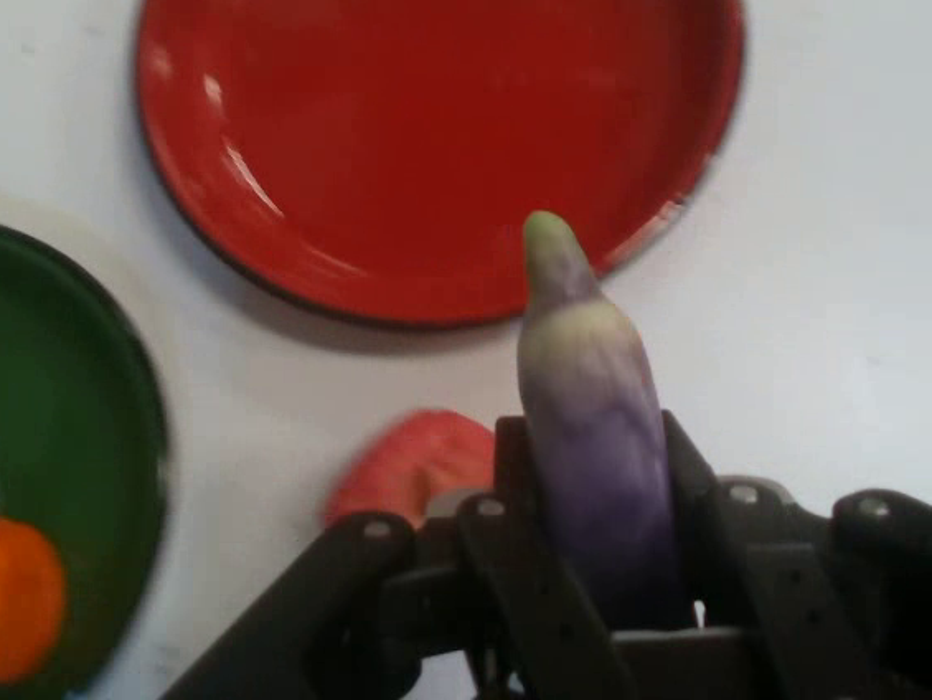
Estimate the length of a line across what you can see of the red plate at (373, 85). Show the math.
Physical span ~ 22.7 cm
Opposite edges: (142, 116), (728, 116)
Span in pixels = 728 - 142 = 586 px
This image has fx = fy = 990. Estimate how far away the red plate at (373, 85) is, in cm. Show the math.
Distance from the camera = focal length * physical span / span in pixels = 990 * 22.7 / 586 = 38.3 cm
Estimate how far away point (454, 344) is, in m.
0.398
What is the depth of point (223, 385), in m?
0.400
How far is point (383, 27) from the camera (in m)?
0.427
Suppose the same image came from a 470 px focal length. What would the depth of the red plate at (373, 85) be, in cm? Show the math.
Distance from the camera = focal length * physical span / span in pixels = 470 * 22.7 / 586 = 18.2 cm
